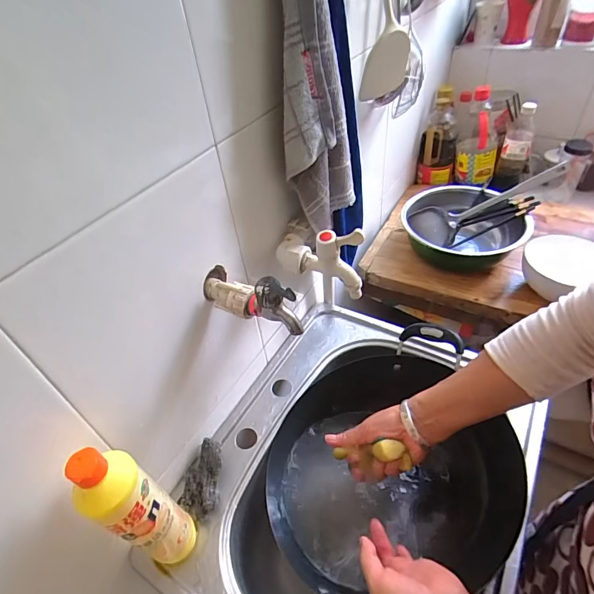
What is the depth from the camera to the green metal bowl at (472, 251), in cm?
85.8
